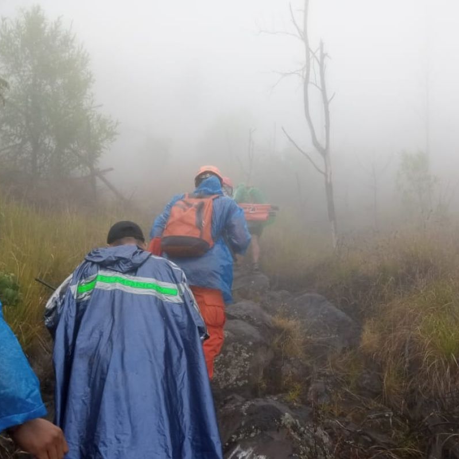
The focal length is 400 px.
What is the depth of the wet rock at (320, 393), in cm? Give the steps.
Opposite edges: (319, 380), (319, 404)
Actual size ≈ 21.3 cm
Size in the image = 404 − 380 = 24 px
Distance from the camera = focal length × actual size / size in the image = 400 × 21.3 / 24 = 355.0 cm
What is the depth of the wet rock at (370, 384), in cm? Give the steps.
Opposite edges: (370, 371), (370, 397)
Actual size ≈ 24.2 cm
Size in the image = 397 − 371 = 26 px
Distance from the camera = focal length × actual size / size in the image = 400 × 24.2 / 26 = 372.3 cm
